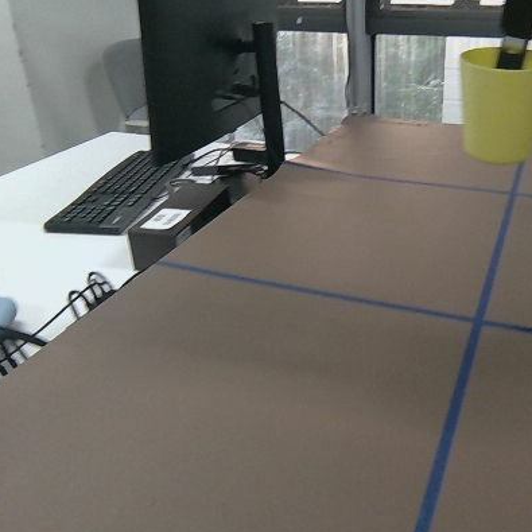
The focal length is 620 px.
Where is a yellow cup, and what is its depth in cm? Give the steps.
Location: (504, 101)
Endpoints: (498, 163), (507, 71)
Apparent span = sqrt((507 - 498)^2 + (163 - 71)^2) = 92 px
True span: about 7.8 cm
Distance = focal length * true span / apparent span = 620 * 7.8 / 92 = 52.6 cm
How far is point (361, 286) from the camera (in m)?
0.725
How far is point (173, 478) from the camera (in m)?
0.468
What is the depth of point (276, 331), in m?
0.642
